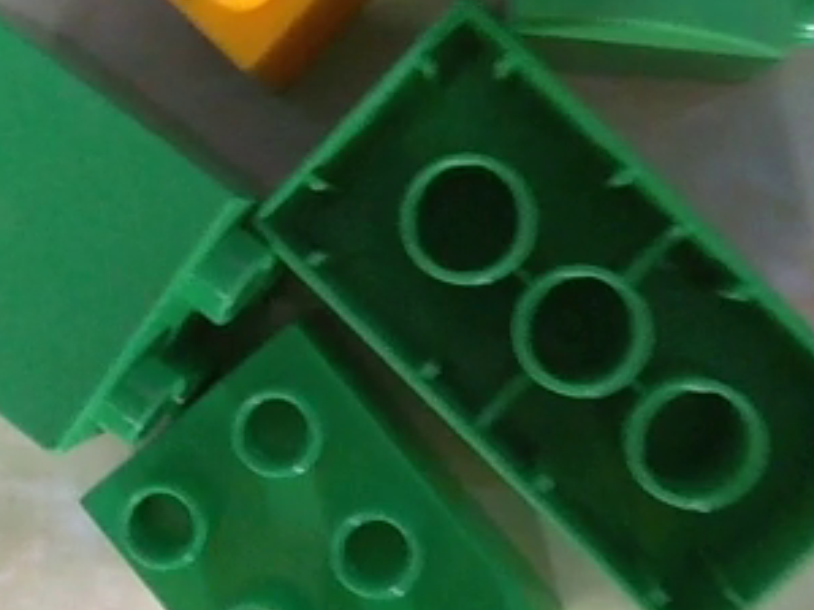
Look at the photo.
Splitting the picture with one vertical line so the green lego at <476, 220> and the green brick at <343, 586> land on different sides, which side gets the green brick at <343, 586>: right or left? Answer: Left
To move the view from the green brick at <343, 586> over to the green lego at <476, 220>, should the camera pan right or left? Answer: Right
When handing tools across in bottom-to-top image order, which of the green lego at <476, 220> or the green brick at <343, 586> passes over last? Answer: The green lego
